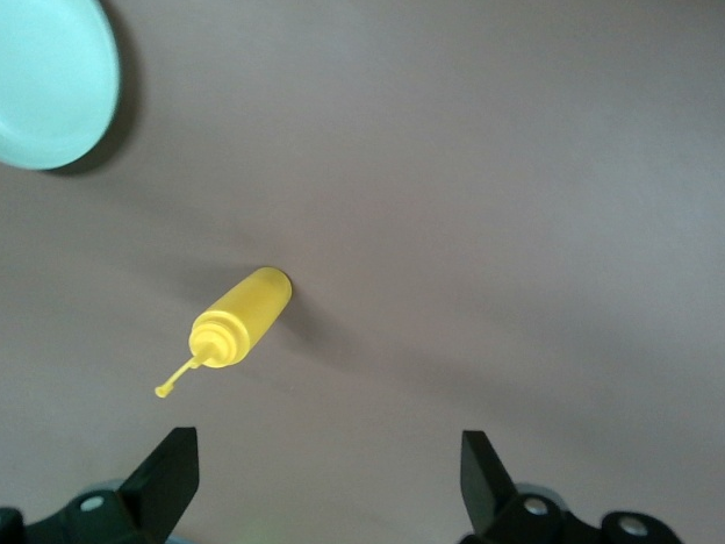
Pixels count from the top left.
Give the depth of the spot at [40, 227] relative to the camera. In meters, please. A rough figure will do.

Looks like 0.50 m.

What distance separates the spot at [574, 502] from the spot at [203, 128]? In meters, please. A rough figure will do.

approx 0.57 m

Work out how far the spot at [574, 502] is from the camera's viewpoint. In meters, please. A rough figure will do.

The depth is 0.51 m.

Q: distance between the spot at [40, 227] and the spot at [80, 464]? In meters, please. A rough figure will do.

Approximately 0.32 m.

